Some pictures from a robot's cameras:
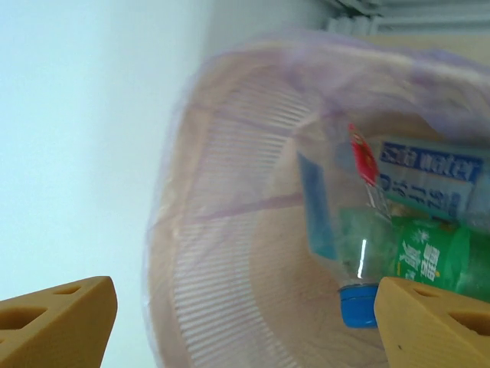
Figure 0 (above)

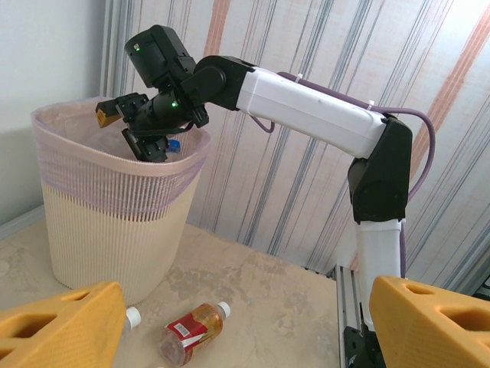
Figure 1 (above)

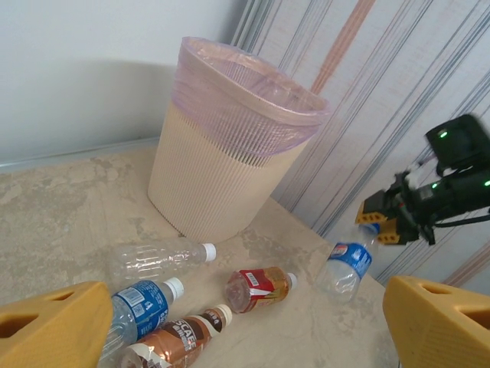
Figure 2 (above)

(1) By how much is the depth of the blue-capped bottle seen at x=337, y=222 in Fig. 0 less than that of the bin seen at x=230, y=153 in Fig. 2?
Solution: 219 mm
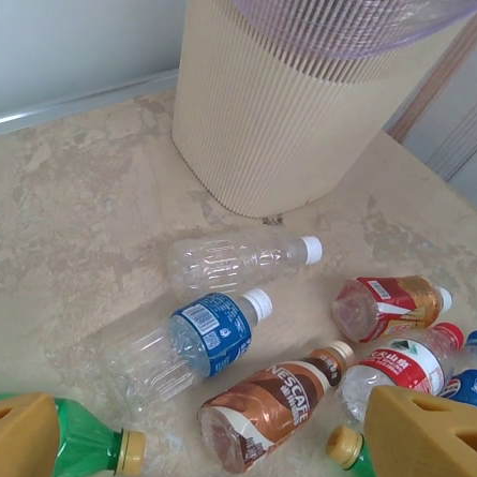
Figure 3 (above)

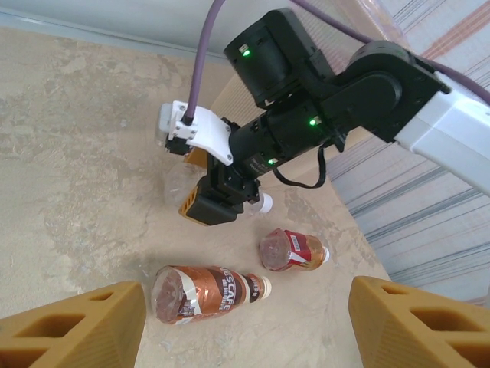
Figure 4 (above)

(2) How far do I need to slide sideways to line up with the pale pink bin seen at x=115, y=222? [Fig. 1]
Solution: left 190 mm
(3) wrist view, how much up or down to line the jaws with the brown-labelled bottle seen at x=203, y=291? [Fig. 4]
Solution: down 160 mm
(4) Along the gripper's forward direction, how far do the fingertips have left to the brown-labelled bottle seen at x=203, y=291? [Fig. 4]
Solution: 153 mm
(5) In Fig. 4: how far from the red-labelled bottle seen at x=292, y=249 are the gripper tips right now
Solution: 348 mm
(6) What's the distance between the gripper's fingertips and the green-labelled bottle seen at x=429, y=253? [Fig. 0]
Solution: 176 mm
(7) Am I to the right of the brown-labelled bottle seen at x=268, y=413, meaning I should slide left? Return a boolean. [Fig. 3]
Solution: false
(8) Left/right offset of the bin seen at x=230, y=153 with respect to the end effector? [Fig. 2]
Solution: left 22 mm
